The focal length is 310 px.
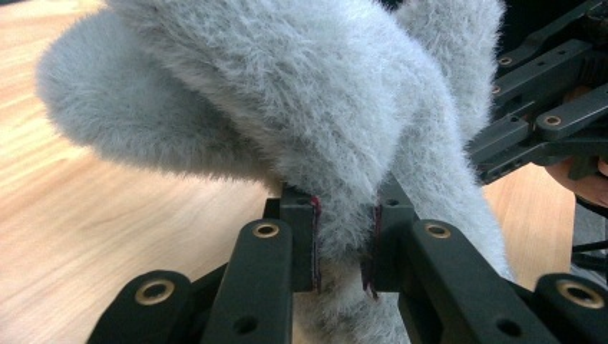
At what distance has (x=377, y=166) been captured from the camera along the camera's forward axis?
0.273ft

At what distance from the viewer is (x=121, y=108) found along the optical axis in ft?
0.285

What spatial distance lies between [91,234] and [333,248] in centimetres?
20.2

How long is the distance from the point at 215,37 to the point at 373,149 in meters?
0.047

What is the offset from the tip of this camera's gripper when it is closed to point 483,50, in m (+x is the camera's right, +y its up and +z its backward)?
(0.057, 0.053, -0.001)

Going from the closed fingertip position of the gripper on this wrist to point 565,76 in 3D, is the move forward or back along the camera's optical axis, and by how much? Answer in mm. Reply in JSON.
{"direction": "forward", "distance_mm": 27}

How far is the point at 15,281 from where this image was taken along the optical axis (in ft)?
0.615

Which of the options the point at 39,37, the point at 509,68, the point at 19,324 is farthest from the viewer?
the point at 39,37

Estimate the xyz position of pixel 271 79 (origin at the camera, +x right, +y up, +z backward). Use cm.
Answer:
(-0.8, 2.2, -7.4)

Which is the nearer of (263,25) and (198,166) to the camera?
(263,25)

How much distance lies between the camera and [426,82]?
0.089 m

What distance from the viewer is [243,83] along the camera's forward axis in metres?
0.074

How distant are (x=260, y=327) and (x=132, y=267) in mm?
201

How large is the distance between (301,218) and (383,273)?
0.026 meters

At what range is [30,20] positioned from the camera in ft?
1.004

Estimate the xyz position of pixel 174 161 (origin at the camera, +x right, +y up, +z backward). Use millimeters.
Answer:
(-38, 3, -90)

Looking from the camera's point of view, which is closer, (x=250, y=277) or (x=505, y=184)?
(x=250, y=277)

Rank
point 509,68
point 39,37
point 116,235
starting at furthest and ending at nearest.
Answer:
point 39,37, point 116,235, point 509,68

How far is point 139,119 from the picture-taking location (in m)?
0.085

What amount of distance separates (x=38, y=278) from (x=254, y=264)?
209 millimetres

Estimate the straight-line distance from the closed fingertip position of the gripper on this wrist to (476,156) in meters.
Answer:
0.059

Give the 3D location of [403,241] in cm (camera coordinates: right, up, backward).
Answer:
(2.4, -1.7, -7.5)

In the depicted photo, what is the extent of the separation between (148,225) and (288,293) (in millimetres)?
207

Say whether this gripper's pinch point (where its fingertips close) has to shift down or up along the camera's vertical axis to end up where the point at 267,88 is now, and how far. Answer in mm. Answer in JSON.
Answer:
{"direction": "up", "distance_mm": 28}

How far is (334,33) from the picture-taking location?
0.250ft

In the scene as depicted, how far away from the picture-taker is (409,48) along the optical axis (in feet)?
0.293
